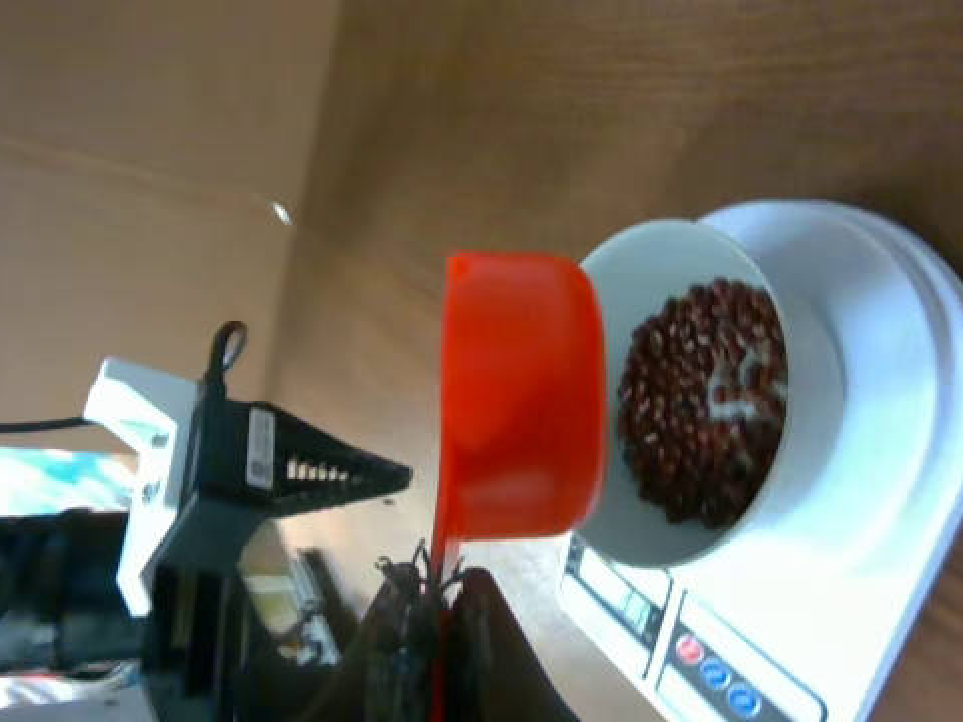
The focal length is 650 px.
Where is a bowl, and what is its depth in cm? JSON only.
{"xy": [669, 253], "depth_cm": 24.2}
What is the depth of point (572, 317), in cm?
12.1
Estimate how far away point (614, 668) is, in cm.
33.3
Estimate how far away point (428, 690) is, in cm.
7.5
